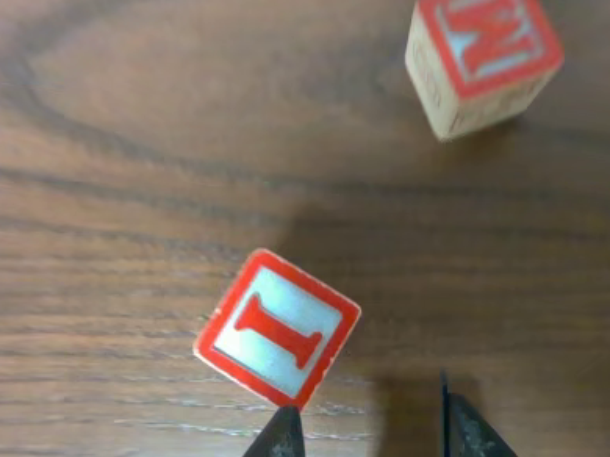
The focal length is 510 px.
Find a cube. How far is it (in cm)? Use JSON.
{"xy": [484, 50], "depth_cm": 12.8}
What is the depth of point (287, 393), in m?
0.115
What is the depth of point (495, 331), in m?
0.149
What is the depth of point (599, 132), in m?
0.158
